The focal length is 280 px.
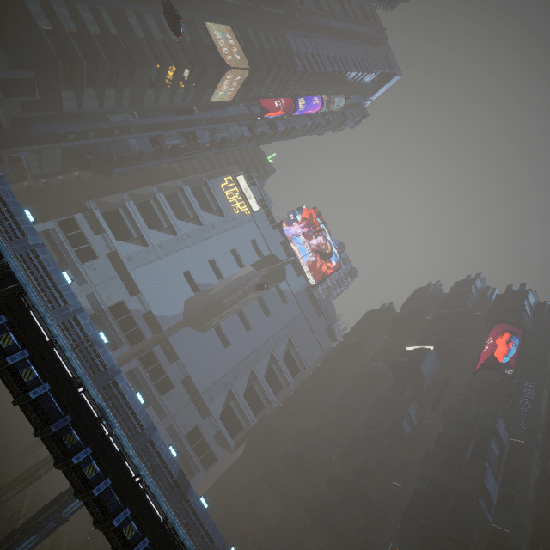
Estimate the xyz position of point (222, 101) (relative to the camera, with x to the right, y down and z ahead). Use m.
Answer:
(-11.08, -36.31, 57.66)

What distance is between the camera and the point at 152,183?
6881 centimetres

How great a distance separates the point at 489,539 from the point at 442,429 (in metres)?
15.4

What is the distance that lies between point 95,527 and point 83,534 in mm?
43285

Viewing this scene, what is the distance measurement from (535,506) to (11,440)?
6919 cm

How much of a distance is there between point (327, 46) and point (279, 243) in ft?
171

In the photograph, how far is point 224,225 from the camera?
61.5m

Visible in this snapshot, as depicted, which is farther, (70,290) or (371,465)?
(371,465)

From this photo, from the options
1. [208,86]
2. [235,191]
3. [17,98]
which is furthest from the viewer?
[235,191]

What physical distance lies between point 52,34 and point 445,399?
259ft

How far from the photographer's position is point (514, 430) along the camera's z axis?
38.0 m

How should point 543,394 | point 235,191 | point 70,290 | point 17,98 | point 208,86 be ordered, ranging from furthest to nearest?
1. point 235,191
2. point 208,86
3. point 543,394
4. point 17,98
5. point 70,290

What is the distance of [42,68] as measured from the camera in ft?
109

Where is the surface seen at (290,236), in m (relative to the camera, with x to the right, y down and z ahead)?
(4.16, -10.00, 71.94)

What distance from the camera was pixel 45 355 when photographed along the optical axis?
9.44m

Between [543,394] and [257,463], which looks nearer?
[543,394]

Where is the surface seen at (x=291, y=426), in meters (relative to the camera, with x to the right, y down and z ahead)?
(3.65, 33.01, 59.84)

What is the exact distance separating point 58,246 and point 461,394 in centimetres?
7142

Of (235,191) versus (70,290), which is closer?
(70,290)

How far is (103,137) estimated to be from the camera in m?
45.7

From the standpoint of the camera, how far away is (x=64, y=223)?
44.6 m

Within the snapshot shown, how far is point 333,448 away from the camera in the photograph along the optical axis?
49812mm

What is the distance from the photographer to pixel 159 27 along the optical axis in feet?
140
